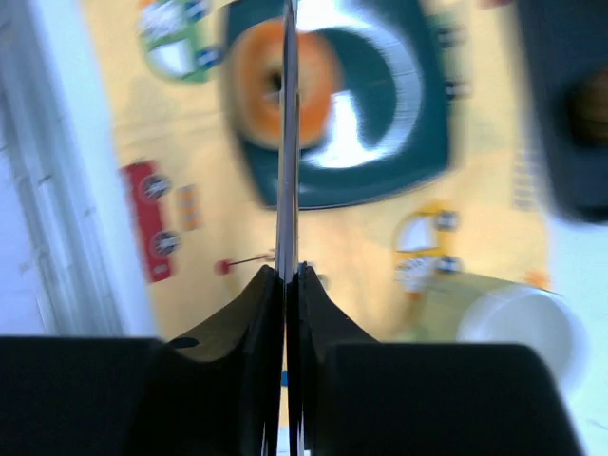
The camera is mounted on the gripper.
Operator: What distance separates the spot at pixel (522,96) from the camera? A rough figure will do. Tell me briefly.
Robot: I'd say 357 millimetres.
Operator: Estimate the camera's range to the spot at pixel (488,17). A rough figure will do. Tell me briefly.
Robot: Roughly 352 millimetres from the viewpoint.
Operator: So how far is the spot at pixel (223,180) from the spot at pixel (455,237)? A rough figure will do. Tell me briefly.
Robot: Estimated: 224 millimetres.
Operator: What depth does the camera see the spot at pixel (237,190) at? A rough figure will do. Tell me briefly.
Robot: The spot at pixel (237,190) sits about 337 millimetres away.
